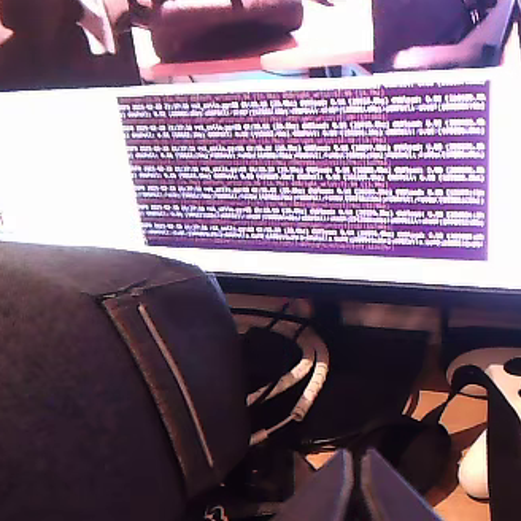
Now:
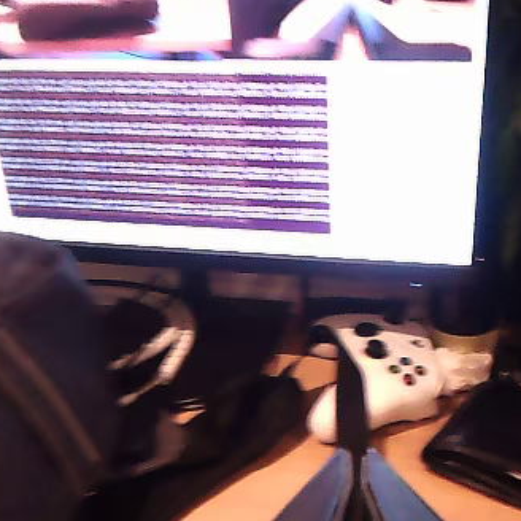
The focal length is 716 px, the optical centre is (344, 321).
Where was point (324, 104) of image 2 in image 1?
[483, 115]
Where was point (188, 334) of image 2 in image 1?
[320, 366]
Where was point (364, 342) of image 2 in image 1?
[518, 382]
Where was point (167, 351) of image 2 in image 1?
[300, 384]
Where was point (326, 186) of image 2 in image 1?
[481, 208]
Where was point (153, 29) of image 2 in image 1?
[294, 44]
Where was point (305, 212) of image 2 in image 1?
[455, 236]
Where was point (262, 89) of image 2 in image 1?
[412, 103]
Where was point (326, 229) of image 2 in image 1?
[480, 255]
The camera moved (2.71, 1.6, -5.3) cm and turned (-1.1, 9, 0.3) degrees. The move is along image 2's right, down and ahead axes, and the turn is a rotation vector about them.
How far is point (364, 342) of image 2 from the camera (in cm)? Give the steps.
In image 1: (518, 382)
Lens distortion: small
Without the rotation = (518, 382) rotated by (1.1, -9, -0.3) degrees = (402, 366)
Shift in x = 402 − 364 = 38 px
Pixels from centre = 402 − 344 = 58 px
Depth = (focal length × move right − pixels from centre × move ahead) / shift = (716 × 2.71 − 58 × (-5.3)) / 38 = (1940.36 − (-307.4)) / 38 = 2247.76 / 38 = 59.2 cm
